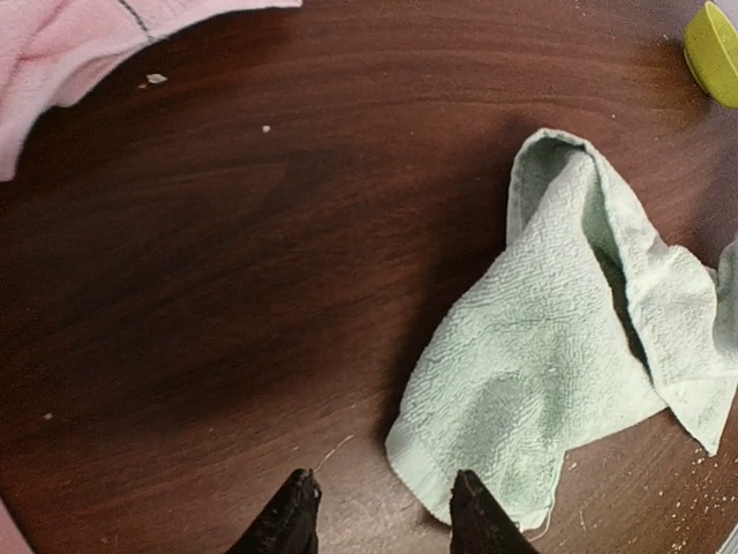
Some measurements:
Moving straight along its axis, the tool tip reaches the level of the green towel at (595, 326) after two inches.
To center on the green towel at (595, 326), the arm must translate right.
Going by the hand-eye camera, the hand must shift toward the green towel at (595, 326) up.
